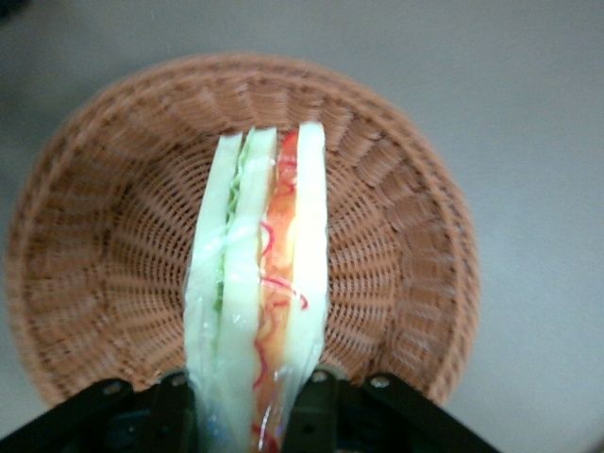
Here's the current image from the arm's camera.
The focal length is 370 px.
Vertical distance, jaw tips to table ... 11.8 cm
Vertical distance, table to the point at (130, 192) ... 1.6 cm
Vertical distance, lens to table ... 27.1 cm
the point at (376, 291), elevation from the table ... 1.7 cm
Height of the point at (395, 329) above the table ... 2.0 cm
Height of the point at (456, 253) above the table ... 5.6 cm
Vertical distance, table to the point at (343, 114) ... 4.6 cm
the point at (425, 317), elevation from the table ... 3.7 cm
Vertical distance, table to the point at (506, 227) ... 0.0 cm
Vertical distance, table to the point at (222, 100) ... 3.8 cm
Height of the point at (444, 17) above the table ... 0.0 cm
